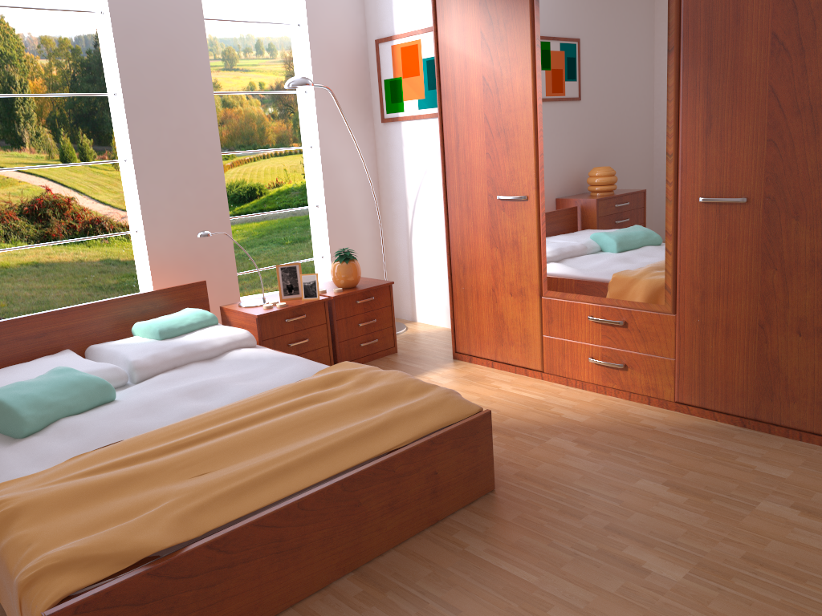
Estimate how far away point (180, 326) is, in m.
3.388
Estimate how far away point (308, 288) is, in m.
3.732
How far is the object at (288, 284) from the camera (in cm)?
378.3
